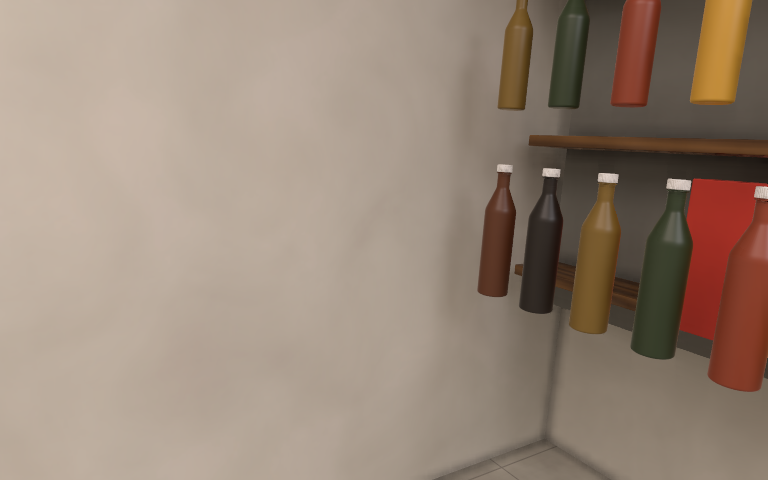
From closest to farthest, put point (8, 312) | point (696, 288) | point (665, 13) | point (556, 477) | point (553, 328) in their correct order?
1. point (8, 312)
2. point (696, 288)
3. point (665, 13)
4. point (556, 477)
5. point (553, 328)

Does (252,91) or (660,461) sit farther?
(660,461)

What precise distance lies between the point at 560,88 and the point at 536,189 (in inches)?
20.90

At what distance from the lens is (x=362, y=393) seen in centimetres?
130.6

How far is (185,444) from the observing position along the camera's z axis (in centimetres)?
108.1

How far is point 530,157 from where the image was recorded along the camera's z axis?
148.0cm

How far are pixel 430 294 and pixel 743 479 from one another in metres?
0.86

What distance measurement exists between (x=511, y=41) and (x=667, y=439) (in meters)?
1.11

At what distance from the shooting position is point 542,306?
1090 mm

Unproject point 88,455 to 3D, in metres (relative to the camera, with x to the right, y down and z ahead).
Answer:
(-0.551, 0.402, 0.982)

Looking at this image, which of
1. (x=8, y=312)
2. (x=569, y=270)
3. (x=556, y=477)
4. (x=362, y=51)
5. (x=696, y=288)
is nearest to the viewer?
(x=8, y=312)

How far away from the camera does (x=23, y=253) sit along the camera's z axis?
870 mm

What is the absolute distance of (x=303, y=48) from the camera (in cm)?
106.6

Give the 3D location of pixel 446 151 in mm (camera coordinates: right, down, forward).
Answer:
(156, -221, 1313)

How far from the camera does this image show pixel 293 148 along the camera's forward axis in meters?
1.09

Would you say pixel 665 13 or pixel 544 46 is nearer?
pixel 665 13

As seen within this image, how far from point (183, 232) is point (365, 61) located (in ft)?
1.73

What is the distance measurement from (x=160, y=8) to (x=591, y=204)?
44.07 inches

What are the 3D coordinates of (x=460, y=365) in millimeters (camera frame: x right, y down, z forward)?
(215, 352, 1477)

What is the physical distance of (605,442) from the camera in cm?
156.5

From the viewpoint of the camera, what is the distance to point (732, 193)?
37.80 inches

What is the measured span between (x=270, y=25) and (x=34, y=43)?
15.63 inches

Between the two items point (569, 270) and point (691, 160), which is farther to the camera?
point (569, 270)
